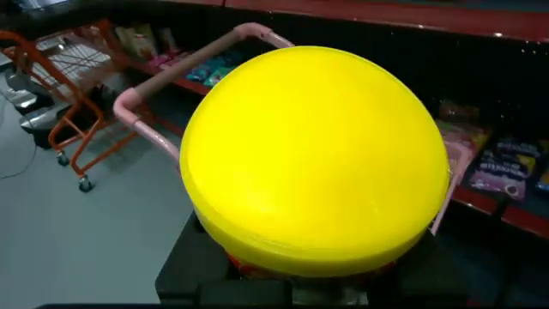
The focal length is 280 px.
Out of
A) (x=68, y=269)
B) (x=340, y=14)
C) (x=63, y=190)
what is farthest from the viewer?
(x=63, y=190)

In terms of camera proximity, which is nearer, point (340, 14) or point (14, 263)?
point (340, 14)

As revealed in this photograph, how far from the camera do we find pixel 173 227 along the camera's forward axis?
1348 millimetres

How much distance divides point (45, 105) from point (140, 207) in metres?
1.287

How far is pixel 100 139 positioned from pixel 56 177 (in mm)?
344

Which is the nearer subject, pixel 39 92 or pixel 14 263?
pixel 14 263

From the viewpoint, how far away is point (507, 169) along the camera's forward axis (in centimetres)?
69.7

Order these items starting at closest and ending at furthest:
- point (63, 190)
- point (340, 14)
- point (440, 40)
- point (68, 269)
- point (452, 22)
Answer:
point (452, 22) < point (340, 14) < point (440, 40) < point (68, 269) < point (63, 190)

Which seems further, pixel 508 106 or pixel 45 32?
pixel 45 32

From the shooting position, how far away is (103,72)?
65.73 inches

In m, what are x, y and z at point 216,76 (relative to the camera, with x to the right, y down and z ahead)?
(-0.258, -0.350, 1.231)

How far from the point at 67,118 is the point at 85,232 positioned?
2.662 ft

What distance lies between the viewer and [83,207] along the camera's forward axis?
5.056 feet

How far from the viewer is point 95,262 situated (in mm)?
1300

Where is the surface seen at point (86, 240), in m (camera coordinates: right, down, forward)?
(-0.948, 0.422, 1.391)

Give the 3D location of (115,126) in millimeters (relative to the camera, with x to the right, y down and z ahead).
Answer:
(-1109, -207, 1932)

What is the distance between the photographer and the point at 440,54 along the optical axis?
0.806 metres

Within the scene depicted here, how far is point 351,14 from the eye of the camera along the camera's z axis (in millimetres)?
622

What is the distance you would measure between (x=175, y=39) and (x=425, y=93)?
1371mm

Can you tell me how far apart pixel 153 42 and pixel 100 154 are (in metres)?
0.788

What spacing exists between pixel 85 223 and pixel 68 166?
0.558m

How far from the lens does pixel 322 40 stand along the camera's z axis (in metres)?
1.027

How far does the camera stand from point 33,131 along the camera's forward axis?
1905mm
